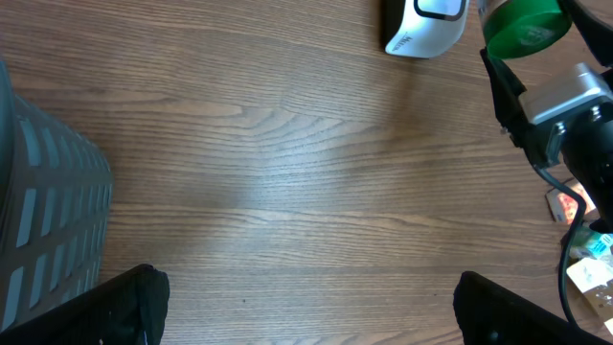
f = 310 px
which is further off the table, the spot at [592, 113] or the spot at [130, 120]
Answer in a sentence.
It's the spot at [592, 113].
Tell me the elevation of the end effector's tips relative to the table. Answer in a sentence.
The drop is 29 centimeters.
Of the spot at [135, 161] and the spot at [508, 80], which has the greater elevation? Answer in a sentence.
It's the spot at [508, 80].
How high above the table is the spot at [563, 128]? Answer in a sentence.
Its height is 22 centimeters.
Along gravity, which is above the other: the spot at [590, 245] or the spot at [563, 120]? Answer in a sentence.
It's the spot at [563, 120].
